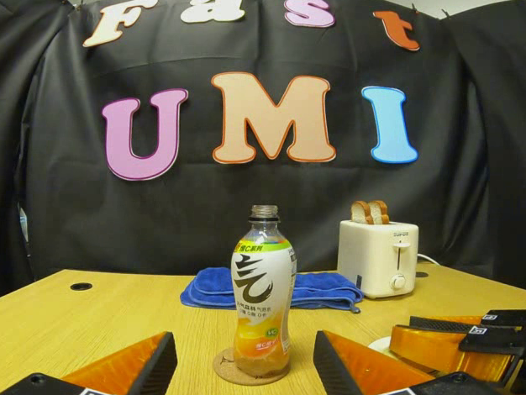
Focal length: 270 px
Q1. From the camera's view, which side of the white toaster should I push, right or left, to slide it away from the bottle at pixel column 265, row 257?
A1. Left

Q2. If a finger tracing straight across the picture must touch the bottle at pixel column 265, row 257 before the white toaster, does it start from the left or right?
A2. Left

